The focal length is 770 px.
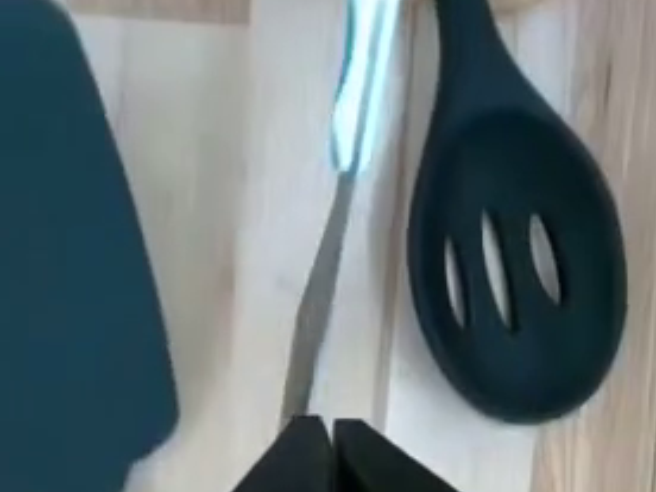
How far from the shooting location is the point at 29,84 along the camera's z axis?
15.6 cm

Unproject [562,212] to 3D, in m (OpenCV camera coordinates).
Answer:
(0.060, -0.008, 0.208)

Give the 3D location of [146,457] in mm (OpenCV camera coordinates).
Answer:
(-49, 57, 200)

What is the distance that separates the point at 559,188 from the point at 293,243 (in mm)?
69

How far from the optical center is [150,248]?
19.9 centimetres

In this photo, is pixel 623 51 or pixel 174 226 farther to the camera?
pixel 623 51

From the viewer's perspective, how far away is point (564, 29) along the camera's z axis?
21.8 centimetres

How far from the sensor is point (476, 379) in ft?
0.66

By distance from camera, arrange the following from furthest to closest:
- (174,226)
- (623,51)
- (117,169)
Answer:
(623,51) → (174,226) → (117,169)

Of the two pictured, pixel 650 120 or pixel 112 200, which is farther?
pixel 650 120

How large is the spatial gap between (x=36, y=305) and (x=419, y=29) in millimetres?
120

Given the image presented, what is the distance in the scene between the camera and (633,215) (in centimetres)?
22.4

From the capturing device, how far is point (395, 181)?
211 millimetres

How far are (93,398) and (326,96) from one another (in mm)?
97

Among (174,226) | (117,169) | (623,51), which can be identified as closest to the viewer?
(117,169)

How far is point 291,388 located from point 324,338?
0.02 metres

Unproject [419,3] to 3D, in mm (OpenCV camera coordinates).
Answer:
(23, -62, 210)

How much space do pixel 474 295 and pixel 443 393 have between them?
0.094 feet

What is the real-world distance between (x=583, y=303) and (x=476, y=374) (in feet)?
0.11

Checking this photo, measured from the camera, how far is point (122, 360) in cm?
18.2

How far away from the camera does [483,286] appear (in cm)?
21.2

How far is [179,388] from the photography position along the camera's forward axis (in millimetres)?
202

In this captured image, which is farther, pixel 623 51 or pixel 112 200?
pixel 623 51
